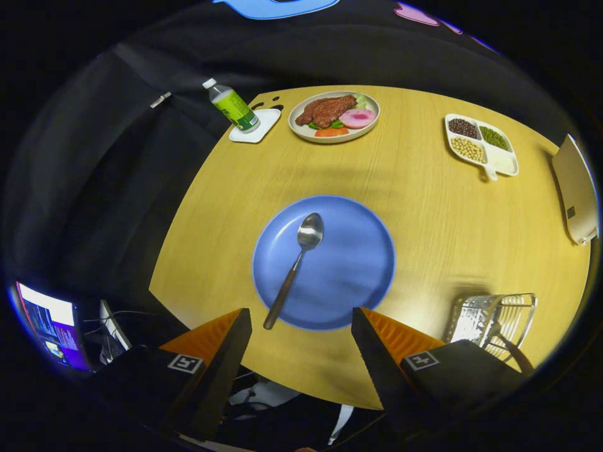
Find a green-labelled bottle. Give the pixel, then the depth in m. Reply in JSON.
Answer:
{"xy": [233, 105], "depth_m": 0.391}

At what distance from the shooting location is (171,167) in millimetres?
738

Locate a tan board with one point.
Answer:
(575,191)

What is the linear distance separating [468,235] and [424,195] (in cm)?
9.7

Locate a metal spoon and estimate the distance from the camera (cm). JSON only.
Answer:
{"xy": [293, 270], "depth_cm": 28.0}

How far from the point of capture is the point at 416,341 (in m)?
0.08

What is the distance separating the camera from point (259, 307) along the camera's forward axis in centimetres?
29.4

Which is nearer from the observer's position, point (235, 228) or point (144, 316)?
point (235, 228)

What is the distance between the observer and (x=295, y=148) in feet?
1.31

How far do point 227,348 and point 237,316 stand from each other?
1.55 inches

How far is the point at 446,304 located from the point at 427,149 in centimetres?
29.5

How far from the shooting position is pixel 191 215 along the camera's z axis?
0.43 m

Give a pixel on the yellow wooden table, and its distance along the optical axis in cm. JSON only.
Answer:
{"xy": [436, 220], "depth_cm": 25.1}

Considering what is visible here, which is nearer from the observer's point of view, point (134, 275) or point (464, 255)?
point (464, 255)

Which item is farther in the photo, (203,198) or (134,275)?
(134,275)

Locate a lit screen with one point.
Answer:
(49,320)

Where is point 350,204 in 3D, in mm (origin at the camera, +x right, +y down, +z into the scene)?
(70, -35, 286)

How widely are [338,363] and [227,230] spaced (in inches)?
12.69

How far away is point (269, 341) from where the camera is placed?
0.875 feet

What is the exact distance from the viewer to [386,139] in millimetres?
334

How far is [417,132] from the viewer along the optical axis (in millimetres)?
318

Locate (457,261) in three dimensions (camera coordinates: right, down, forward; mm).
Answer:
(214, 53, 218)

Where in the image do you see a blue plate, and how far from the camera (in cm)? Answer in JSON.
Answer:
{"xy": [348, 276], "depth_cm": 26.1}
